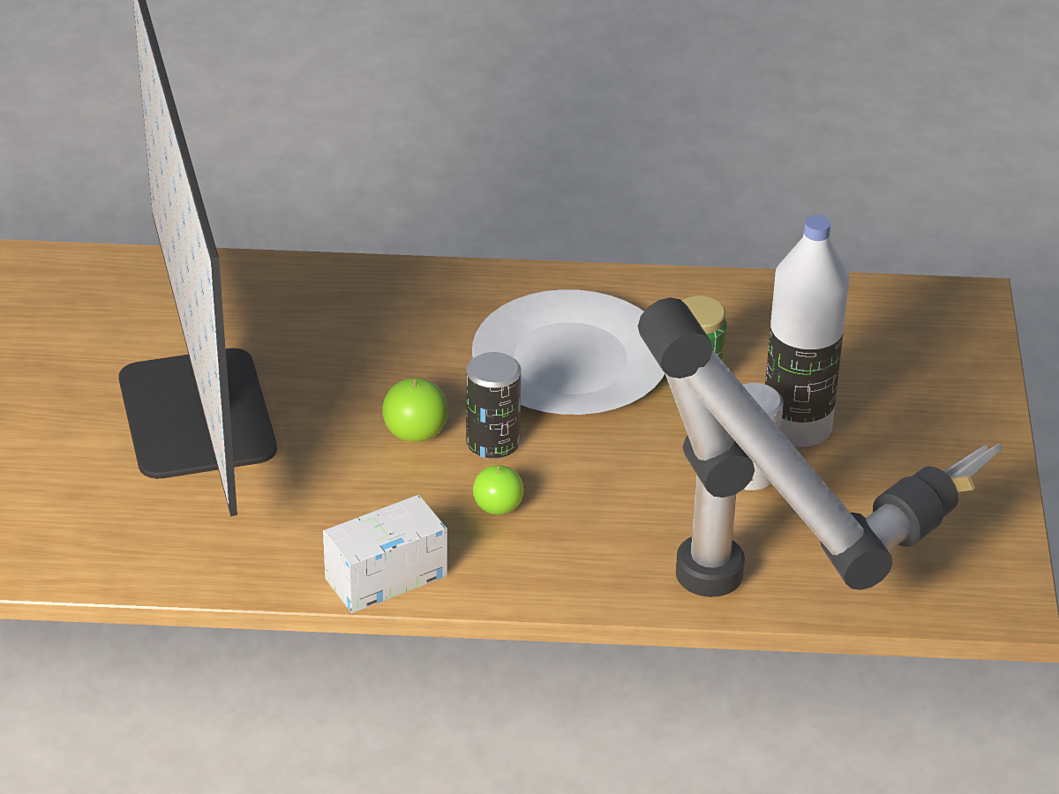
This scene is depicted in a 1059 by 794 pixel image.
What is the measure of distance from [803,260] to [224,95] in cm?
227.3

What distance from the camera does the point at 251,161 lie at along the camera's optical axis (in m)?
5.115

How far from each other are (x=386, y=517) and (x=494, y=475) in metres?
0.160

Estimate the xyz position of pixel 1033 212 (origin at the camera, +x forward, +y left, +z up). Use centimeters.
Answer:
(503.0, -92.2, 33.8)

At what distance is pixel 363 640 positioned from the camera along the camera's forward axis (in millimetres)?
4162

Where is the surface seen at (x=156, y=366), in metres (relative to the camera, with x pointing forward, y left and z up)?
(3.475, 0.471, 0.038)

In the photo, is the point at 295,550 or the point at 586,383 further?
the point at 586,383

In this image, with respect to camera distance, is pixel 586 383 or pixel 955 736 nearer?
pixel 586 383

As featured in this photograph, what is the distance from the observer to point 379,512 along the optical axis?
10.413ft

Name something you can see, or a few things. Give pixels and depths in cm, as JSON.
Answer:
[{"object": "bottle", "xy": [807, 333], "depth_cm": 327.6}, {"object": "can", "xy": [492, 405], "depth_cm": 330.3}]

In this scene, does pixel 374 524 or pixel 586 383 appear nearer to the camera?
pixel 374 524

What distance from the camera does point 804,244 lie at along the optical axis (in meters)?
3.235

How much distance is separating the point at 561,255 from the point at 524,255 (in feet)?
0.217

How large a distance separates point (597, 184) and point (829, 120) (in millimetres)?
499

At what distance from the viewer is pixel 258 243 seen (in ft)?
16.140

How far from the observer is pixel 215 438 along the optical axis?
10.385ft

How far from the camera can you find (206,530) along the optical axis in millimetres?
3259

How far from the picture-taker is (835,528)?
3063 mm
